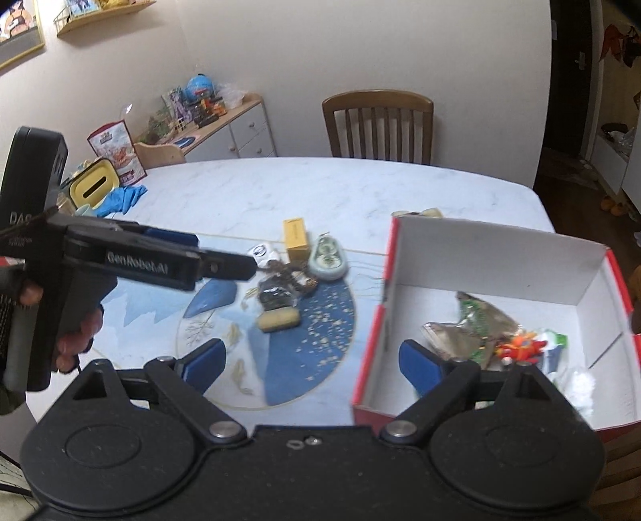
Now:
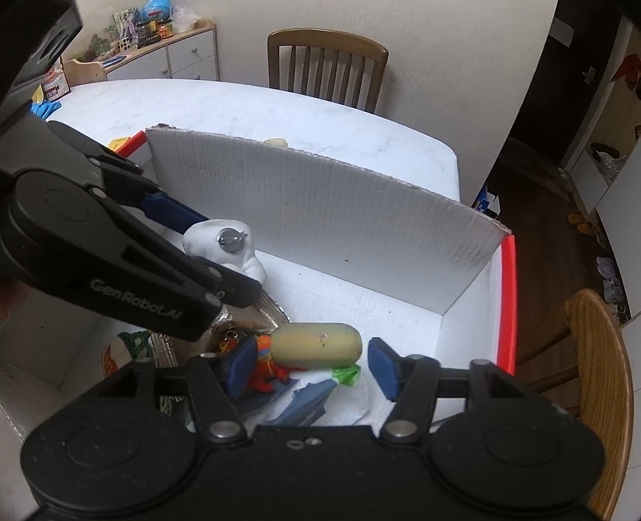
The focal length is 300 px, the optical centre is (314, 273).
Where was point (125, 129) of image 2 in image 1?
[270, 210]
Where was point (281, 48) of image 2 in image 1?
[336, 113]
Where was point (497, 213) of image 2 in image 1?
hidden
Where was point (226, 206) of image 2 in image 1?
[455, 267]
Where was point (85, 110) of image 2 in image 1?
[191, 193]
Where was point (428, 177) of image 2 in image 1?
[530, 218]
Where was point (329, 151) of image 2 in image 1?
[464, 212]
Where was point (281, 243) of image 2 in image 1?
[489, 284]
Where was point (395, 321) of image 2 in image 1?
[555, 315]
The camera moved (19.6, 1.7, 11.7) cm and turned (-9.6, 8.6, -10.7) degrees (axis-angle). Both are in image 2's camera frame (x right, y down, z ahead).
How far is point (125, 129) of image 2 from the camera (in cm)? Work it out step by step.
Same point in image 1: (270, 210)
Lens distortion: too large to triangulate
Depth ≈ 40.1 cm
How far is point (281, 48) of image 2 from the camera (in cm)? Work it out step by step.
Same point in image 1: (336, 113)
Lens distortion: too large to triangulate
Depth ≈ 90.8 cm
